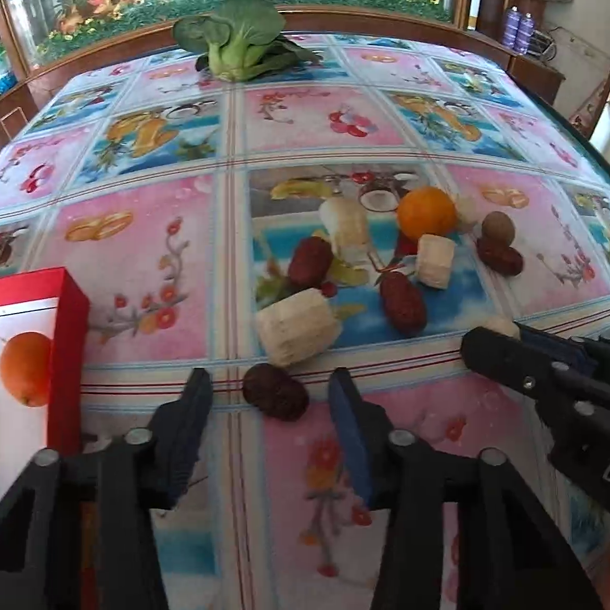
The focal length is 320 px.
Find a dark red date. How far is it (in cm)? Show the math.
Position in the image: (274, 391)
Edges: (246, 372), (303, 414)
Apparent size = sqrt((303 - 246)^2 + (414 - 372)^2) = 71 px
Physical size: about 2.7 cm
Depth = focal length * physical size / apparent size = 320 * 2.7 / 71 = 12.2 cm
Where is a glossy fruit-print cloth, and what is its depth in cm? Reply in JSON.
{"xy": [147, 265], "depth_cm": 16.7}
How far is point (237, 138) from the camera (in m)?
0.228
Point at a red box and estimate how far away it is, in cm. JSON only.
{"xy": [68, 318], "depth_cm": 12.9}
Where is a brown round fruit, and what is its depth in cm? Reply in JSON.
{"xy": [497, 226], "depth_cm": 14.7}
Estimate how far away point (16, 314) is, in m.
0.147
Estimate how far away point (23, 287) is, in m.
0.136
